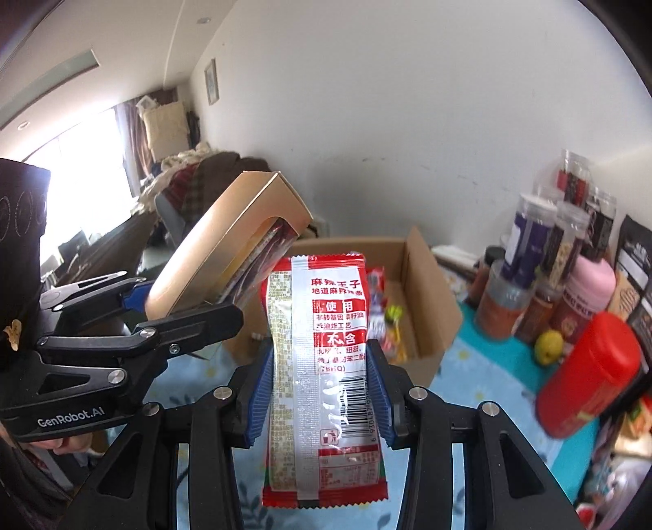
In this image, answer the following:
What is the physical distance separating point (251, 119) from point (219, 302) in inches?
54.99

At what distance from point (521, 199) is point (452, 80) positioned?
339 mm

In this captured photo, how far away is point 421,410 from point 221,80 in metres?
2.00

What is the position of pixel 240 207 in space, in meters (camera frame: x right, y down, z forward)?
(-0.039, -0.034, 0.113)

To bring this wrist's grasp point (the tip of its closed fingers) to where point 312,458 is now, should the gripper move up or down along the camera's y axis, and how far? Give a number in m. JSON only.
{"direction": "down", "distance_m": 0.041}

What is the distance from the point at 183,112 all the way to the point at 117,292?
3044 mm

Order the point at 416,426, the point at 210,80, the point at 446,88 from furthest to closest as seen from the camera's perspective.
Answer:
1. the point at 210,80
2. the point at 446,88
3. the point at 416,426

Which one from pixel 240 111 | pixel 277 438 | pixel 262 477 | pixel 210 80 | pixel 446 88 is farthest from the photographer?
pixel 210 80

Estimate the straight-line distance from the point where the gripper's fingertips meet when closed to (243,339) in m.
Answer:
0.19

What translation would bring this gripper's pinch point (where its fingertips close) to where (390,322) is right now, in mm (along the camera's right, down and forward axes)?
(99, 28, 224)

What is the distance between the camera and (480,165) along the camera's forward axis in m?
0.41

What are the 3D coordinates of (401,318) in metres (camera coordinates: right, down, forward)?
(0.127, 0.064, 0.383)

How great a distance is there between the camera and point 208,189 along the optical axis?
2.429 feet

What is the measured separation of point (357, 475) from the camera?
84mm

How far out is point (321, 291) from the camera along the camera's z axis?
128mm

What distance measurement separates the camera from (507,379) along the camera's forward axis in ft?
0.85

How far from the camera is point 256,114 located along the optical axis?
3.535 ft

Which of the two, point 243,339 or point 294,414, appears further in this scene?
point 243,339

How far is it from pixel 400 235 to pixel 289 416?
0.67 metres

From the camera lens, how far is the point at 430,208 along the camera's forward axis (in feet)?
1.87

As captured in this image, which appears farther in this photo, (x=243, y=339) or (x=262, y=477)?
(x=243, y=339)

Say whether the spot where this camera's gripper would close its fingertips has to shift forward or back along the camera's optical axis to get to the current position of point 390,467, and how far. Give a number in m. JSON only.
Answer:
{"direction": "forward", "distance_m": 0.078}

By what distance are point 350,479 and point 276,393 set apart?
53 millimetres

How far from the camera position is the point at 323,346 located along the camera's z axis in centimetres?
11.4

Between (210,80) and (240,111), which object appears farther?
(210,80)

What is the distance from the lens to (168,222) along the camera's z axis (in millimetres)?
712

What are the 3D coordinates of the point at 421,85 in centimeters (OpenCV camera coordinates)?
(22.8, -44.1, 41.2)
